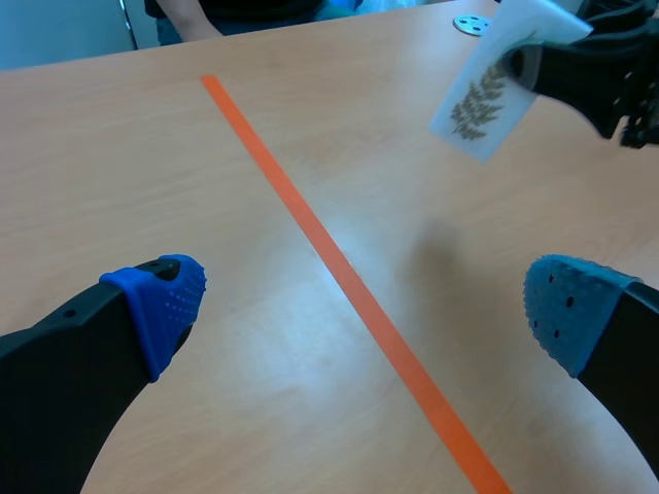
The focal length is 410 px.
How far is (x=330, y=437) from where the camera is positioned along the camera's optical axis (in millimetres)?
264

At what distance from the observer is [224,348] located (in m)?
0.29

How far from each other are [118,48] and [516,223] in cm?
94.5

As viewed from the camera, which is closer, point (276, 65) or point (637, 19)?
point (637, 19)

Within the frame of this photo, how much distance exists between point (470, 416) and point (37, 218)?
0.39 m

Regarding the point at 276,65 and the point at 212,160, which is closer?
the point at 212,160

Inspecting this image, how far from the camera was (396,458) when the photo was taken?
0.26 meters

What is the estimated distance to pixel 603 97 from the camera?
9.51 inches

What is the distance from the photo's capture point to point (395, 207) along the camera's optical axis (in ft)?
1.28

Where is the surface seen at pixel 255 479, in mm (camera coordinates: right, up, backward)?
(-47, -138, -246)

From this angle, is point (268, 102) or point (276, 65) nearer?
point (268, 102)

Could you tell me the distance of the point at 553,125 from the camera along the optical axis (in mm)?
493

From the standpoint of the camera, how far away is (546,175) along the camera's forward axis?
1.429 ft

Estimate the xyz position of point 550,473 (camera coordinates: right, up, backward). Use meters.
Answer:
(0.142, -0.143, -0.261)

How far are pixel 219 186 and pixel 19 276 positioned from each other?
0.18 metres

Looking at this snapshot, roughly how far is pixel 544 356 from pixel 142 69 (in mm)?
530

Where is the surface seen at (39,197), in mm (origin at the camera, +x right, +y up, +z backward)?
(-264, 52, -361)

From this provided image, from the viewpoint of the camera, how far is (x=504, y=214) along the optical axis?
39.6cm

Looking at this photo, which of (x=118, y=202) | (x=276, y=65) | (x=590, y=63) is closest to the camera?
(x=590, y=63)

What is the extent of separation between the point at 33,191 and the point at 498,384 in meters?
0.43

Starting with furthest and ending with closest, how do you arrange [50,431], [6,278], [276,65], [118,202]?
[276,65], [118,202], [6,278], [50,431]

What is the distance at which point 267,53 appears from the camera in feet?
1.75

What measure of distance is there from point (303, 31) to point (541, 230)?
1.397 ft
